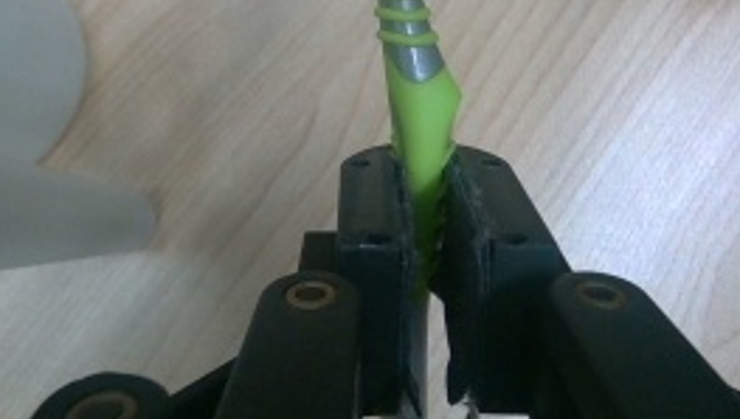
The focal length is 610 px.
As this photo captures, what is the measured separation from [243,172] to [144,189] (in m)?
0.029

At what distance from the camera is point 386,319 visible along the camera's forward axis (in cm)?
8.1

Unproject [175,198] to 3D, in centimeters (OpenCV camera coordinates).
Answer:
(-5.7, -0.3, 17.7)

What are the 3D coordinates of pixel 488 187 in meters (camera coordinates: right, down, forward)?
(0.018, -0.003, 0.092)

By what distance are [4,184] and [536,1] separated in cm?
14.9

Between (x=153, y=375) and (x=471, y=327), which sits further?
(x=153, y=375)

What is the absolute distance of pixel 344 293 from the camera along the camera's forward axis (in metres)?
0.074

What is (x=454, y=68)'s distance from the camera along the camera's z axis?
17.9cm

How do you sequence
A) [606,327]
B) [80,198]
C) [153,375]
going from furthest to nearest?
[153,375] → [80,198] → [606,327]

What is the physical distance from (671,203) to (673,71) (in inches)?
1.54

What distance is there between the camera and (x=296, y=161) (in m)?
0.178

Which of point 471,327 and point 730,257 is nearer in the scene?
point 471,327

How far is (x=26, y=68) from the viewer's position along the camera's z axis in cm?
14.6

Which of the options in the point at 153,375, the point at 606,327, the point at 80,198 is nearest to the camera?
the point at 606,327

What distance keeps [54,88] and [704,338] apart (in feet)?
0.628

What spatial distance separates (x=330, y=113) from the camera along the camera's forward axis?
0.178 metres

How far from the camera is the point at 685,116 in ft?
0.583

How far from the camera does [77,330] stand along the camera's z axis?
0.176 m

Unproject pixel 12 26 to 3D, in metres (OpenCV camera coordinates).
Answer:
(-0.083, -0.043, 0.139)

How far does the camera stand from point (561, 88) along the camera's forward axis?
179mm

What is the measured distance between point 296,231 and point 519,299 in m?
0.105

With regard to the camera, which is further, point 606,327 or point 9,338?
point 9,338

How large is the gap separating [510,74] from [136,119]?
111 millimetres
